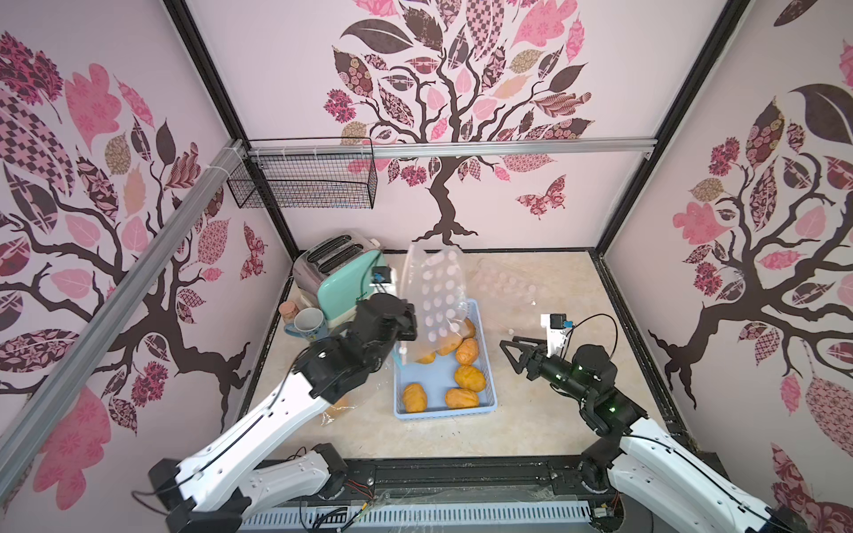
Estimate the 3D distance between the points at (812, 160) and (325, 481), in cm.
107.9
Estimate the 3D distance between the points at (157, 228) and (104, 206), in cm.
10.9
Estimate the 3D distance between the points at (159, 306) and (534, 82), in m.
1.009
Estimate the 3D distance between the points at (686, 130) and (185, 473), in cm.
126.8
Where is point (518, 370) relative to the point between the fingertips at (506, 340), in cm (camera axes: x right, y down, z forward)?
1.0, 5.0, -7.5
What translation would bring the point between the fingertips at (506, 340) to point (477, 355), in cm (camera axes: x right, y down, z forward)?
-4.1, 8.0, 19.0
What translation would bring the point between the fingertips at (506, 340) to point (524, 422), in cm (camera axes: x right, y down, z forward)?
6.9, 23.2, 9.3
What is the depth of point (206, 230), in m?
0.799
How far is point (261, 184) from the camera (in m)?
0.991
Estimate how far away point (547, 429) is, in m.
0.833
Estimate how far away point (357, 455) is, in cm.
79.5
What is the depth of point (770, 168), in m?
0.649
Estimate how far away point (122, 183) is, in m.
0.581
